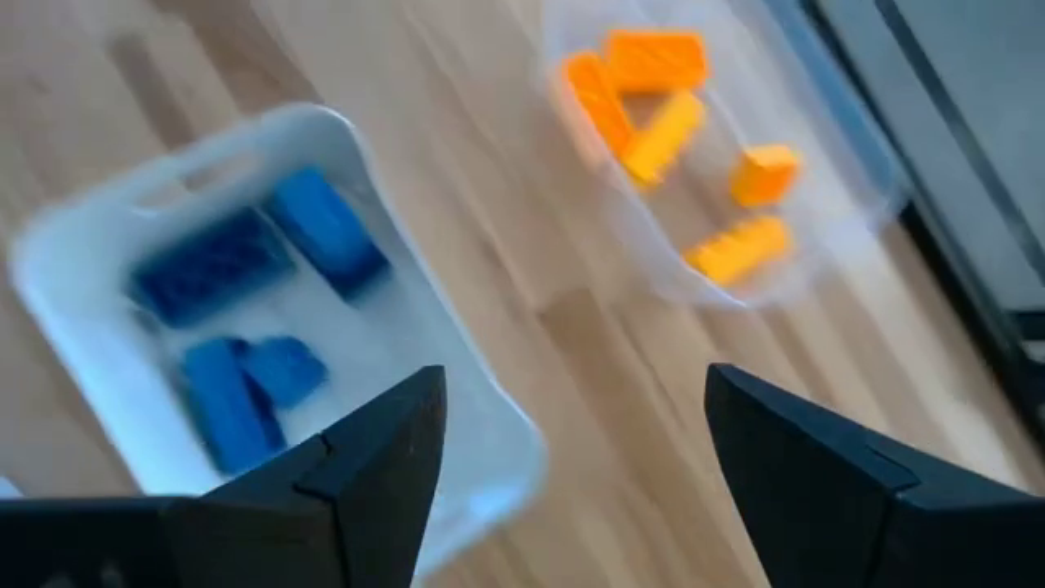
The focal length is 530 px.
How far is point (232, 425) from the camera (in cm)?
24.4
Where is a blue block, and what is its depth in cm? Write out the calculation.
Location: (281, 365)
Opposite edges: (261, 343), (307, 394)
Size in the image = sqrt((307 - 261)**2 + (394 - 343)**2) = 69 px
Actual size ~ 3.3 cm
Distance from the camera = focal length * actual size / size in the image = 530 * 3.3 / 69 = 25.3 cm
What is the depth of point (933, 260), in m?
0.391
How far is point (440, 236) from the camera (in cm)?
31.4
